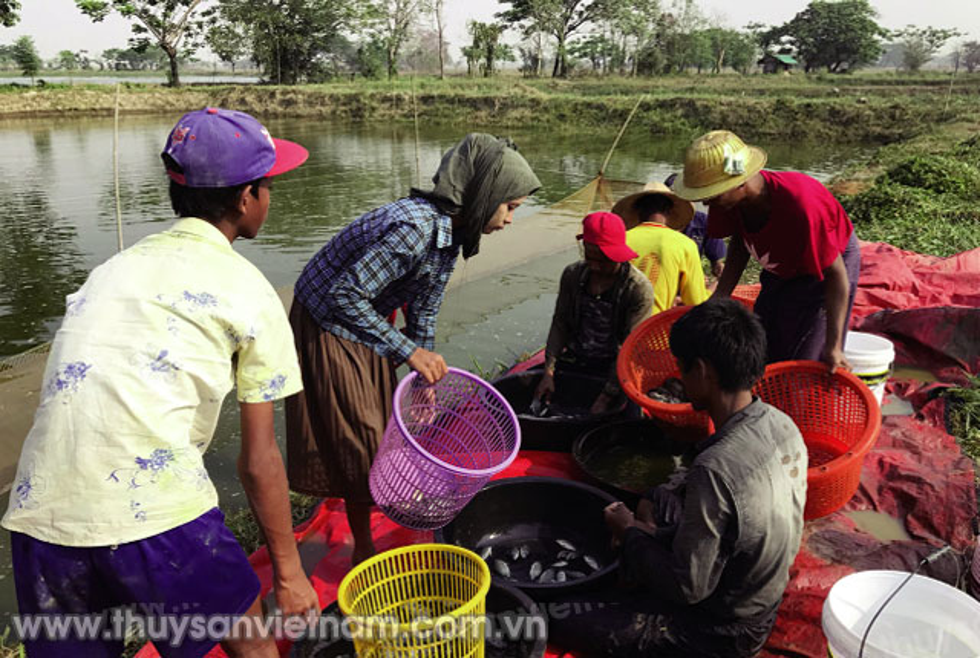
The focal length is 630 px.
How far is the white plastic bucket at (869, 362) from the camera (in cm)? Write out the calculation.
Endpoints: (878, 334), (878, 403)
Physical span ≈ 34.0 cm
Span in the image = 403 - 334 = 69 px
Depth = focal length * physical span / span in the image = 630 * 34.0 / 69 = 310.4 cm
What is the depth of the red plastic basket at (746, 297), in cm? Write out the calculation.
Endpoints: (731, 295), (759, 295)
Physical span ≈ 18.4 cm
Span in the image = 759 - 731 = 28 px
Depth = focal length * physical span / span in the image = 630 * 18.4 / 28 = 414.0 cm
